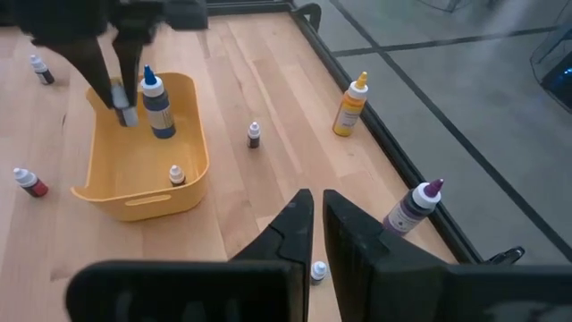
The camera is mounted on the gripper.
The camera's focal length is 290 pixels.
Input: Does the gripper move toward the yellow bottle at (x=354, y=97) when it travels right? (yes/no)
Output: yes
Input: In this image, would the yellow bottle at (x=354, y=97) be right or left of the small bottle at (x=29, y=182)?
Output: right
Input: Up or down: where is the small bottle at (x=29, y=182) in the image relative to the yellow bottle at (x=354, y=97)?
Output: down
